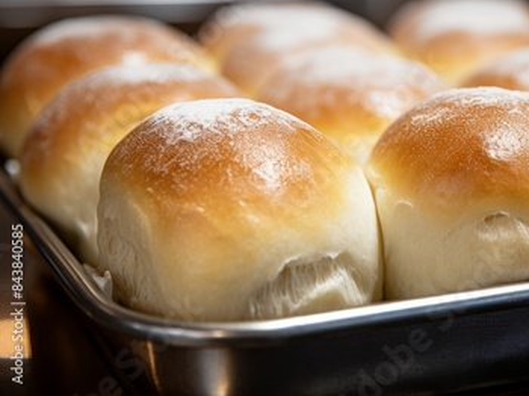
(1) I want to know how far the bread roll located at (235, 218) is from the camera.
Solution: 0.359 m.
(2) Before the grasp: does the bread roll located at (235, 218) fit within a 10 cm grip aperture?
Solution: Yep.
